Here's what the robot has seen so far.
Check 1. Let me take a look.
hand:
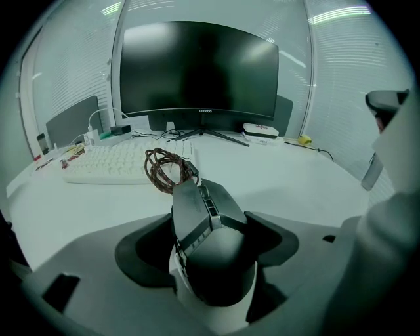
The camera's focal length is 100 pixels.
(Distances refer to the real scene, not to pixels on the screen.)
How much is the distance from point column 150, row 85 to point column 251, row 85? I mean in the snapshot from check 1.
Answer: 14.1in
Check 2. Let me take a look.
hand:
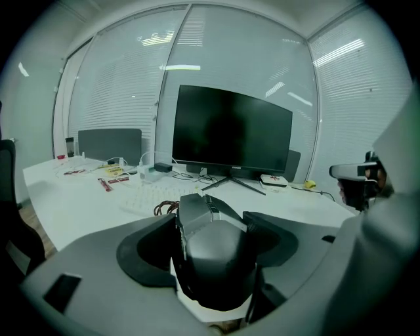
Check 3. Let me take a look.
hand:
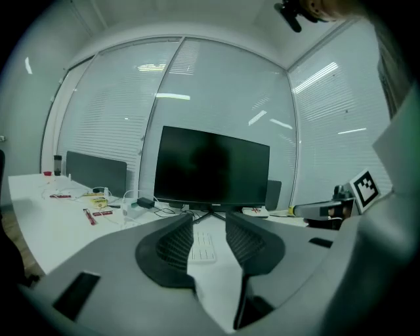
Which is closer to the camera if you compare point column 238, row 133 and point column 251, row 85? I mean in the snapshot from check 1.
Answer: Point column 251, row 85
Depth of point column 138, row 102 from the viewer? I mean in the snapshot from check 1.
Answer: 10.1in
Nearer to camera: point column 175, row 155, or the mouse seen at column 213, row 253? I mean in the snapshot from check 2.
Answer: The mouse seen at column 213, row 253
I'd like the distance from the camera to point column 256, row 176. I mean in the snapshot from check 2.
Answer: 23.7in
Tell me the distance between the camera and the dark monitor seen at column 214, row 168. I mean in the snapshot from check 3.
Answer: 18.8in
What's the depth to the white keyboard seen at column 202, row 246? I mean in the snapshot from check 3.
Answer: 11.0in
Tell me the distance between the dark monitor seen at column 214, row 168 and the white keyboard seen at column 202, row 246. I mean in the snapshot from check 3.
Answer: 13.0in
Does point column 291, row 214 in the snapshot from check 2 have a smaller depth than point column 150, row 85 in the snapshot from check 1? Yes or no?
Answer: No
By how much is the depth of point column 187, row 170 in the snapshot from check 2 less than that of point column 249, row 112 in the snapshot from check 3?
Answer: 3.7in
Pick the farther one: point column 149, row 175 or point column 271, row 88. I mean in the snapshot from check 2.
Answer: Point column 271, row 88
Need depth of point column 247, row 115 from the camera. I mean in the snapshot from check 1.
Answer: 14.0in
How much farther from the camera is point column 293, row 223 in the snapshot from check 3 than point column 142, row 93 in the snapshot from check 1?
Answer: 8.8in
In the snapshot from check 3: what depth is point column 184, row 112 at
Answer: 24.0in
